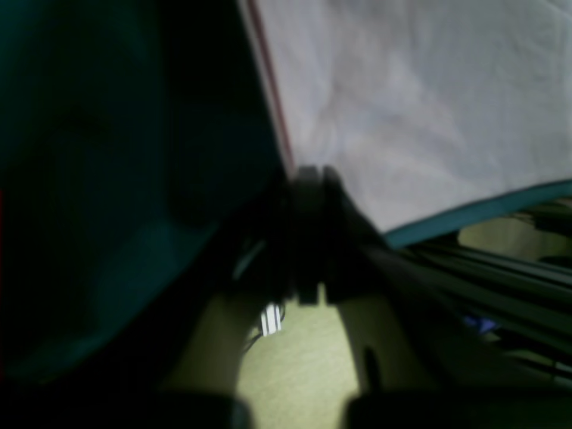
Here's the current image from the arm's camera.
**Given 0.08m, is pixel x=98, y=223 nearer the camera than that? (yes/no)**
No

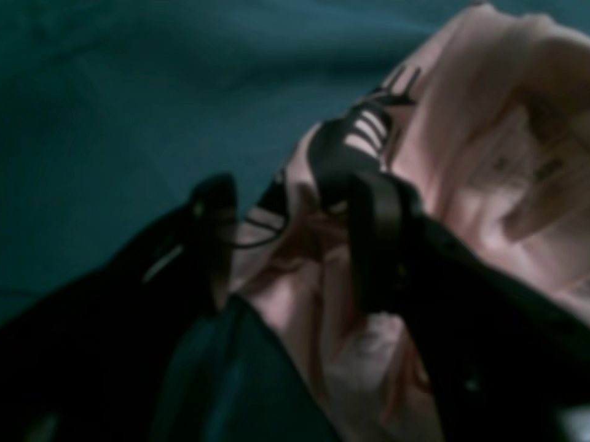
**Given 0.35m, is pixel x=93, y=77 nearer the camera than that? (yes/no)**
Yes

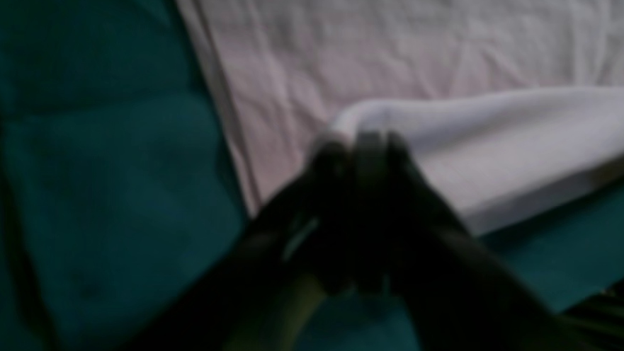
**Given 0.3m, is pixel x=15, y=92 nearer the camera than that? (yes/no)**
Yes

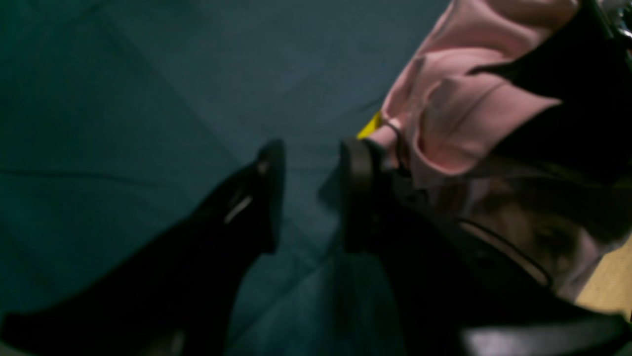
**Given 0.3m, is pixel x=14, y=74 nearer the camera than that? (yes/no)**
Yes

